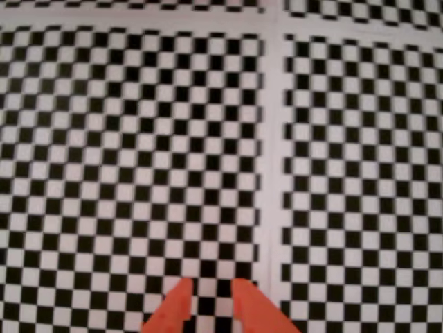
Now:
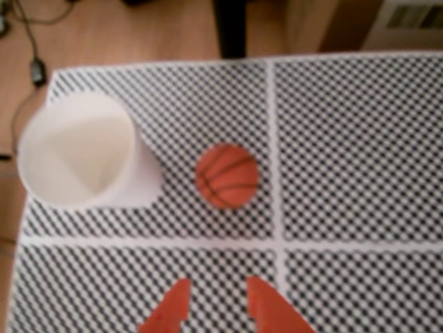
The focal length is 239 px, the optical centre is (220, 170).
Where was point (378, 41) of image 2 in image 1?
out of view
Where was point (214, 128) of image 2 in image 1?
out of view
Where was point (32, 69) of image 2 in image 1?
out of view
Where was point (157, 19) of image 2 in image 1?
out of view
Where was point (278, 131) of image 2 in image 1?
out of view
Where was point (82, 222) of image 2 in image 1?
out of view
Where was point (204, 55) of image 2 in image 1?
out of view
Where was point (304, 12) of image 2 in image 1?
out of view
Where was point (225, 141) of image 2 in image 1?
out of view
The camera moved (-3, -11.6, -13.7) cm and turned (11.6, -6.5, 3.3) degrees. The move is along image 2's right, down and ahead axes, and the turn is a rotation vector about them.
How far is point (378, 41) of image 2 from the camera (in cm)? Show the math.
Same point in image 1: out of view, so can't triangulate
Depth ≈ 42.1 cm
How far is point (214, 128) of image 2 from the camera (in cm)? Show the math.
Same point in image 1: out of view, so can't triangulate
Depth ≈ 27.0 cm
